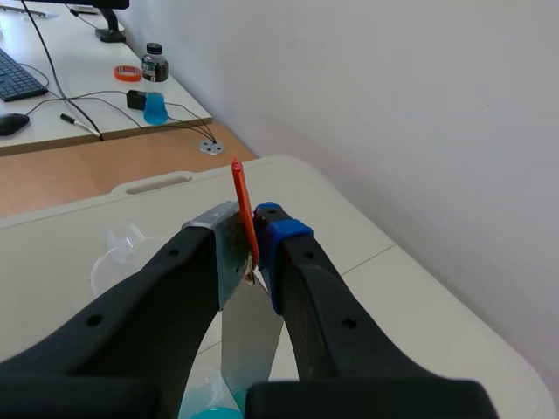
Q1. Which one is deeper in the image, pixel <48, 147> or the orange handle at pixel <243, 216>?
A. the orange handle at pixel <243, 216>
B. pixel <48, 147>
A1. B.

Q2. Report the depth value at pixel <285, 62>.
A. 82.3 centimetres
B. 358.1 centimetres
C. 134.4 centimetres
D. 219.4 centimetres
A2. A.

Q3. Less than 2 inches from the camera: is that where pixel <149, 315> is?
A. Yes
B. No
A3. B.

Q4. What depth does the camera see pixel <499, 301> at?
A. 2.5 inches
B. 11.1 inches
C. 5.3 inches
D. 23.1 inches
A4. D.

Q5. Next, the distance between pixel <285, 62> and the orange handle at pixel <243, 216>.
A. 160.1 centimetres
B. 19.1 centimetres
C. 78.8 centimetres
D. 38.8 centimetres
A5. C.

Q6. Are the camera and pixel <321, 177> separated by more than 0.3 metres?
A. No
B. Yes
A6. B.

